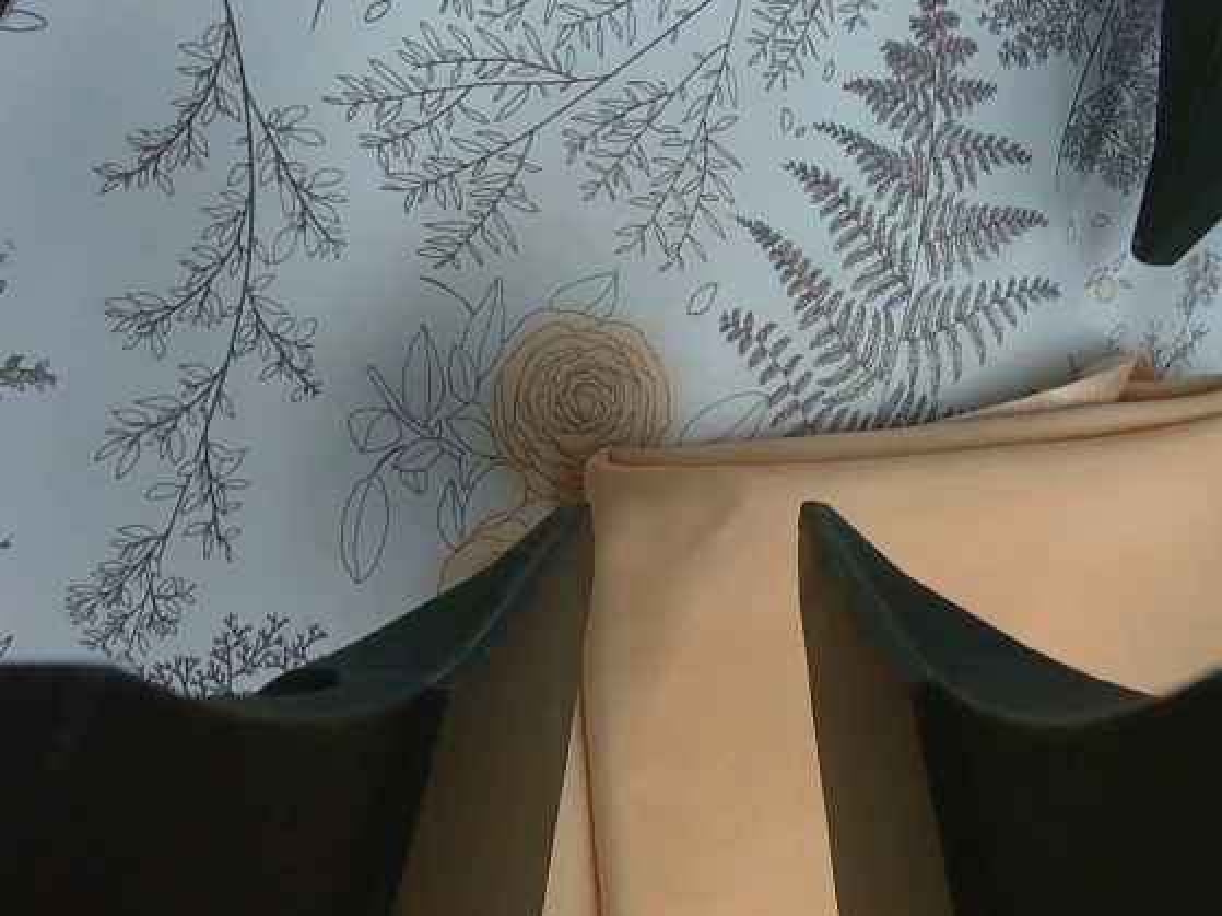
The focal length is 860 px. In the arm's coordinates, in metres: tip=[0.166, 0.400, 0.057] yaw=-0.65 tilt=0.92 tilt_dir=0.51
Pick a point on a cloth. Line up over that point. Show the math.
Cloth: pixel (1133, 521)
Where the gripper would land: (643, 504)
Error right in the picture: about 0.137 m
Error up in the picture: about -0.014 m
Picture right, in the arm's axes = (cos(yaw), sin(yaw)) = (cos(-0.65), sin(-0.65)) = (0.796, -0.605)
Picture up, in the arm's axes = (-sin(yaw), cos(yaw)) = (0.605, 0.796)
Move = error right * picture right + error up * picture up = 0.137 * (0.796, -0.605) + (-0.014) * (0.605, 0.796) = (0.101, -0.094) m
New position = tip + move = (0.166, 0.400) + (0.101, -0.094) = (0.267, 0.306) m
Length of the move = sqrt(0.101^2 + (-0.094)^2) = 0.138 m
Lined up to begin with (within 0.02 m)? 0.138 >= 0.02, so no
